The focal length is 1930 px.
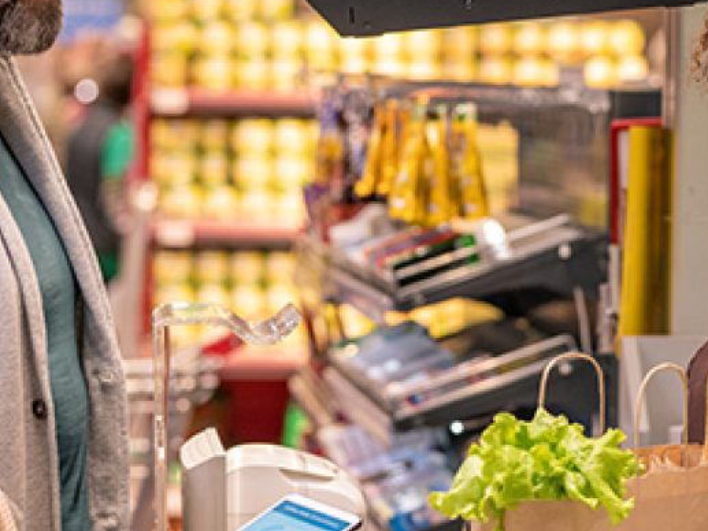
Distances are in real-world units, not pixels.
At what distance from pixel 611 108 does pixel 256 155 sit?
4.94 meters

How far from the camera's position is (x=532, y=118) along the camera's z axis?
3741mm

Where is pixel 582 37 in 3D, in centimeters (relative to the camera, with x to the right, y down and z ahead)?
(74, -74, 623)

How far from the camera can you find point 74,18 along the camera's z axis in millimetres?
17277

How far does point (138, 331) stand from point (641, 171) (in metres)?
5.94

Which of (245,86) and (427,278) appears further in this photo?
(245,86)

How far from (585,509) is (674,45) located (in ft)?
3.61

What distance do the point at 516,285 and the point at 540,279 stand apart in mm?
46

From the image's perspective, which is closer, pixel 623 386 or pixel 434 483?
pixel 623 386

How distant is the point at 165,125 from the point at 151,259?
24.7 inches

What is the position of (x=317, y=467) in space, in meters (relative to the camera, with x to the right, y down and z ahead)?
(-0.04, 0.21, 2.02)

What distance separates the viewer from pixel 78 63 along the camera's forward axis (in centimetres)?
1281

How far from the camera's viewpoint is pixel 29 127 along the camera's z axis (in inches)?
92.2

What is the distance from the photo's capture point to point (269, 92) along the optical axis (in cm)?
799

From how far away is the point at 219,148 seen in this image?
8.19 m

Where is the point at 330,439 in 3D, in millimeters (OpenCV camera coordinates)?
(-54, 408, 4516)

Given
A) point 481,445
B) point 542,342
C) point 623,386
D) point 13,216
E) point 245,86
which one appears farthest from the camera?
point 245,86

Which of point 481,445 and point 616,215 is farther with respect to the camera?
point 616,215

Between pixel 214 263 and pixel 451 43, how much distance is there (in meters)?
2.22

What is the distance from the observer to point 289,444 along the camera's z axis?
643 cm

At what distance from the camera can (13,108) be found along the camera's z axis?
2.32 m

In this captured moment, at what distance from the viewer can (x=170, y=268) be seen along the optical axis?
822 centimetres

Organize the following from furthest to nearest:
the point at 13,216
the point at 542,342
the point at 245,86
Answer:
the point at 245,86, the point at 542,342, the point at 13,216
